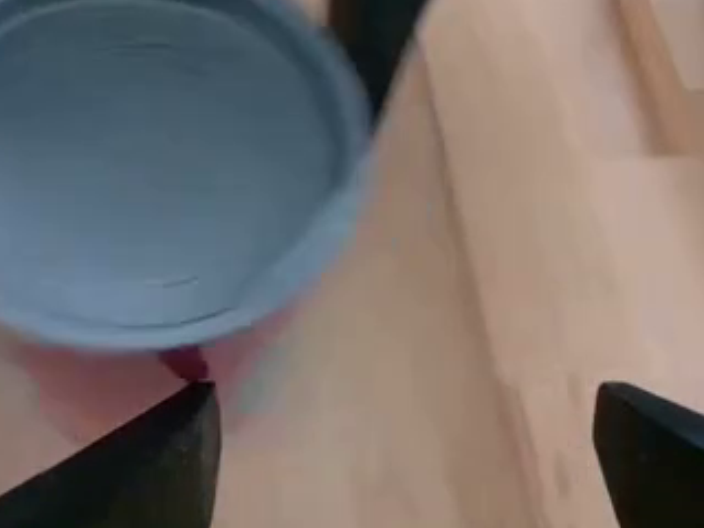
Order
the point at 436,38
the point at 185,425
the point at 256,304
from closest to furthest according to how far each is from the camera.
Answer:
the point at 185,425, the point at 256,304, the point at 436,38

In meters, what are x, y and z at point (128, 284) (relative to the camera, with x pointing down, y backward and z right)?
(0.003, -0.108, -0.034)

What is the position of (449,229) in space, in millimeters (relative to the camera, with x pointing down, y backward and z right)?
(-10, -203, 28)

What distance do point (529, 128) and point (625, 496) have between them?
14.9 cm

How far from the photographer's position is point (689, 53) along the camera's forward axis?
253 millimetres

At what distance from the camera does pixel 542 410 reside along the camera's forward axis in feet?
0.621

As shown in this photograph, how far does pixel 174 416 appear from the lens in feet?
0.298

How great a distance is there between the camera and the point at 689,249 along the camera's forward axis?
0.723ft

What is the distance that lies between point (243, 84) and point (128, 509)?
0.070 metres

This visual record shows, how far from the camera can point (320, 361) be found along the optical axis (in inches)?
7.09

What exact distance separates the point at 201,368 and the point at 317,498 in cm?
4.2

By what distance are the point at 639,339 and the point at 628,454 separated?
0.388 ft

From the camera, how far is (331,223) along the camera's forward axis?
0.371 feet

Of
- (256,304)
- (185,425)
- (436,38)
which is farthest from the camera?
(436,38)

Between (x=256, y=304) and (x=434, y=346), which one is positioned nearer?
(x=256, y=304)

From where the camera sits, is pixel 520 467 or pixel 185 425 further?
pixel 520 467

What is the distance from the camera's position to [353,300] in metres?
0.188

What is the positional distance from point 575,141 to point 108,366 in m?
0.154

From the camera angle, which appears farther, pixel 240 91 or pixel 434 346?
pixel 434 346

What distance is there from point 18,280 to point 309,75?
0.055 meters

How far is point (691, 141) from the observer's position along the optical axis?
0.780 feet

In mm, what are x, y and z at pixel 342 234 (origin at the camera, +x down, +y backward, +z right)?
(-5, -114, -2)

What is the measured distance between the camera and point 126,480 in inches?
2.82
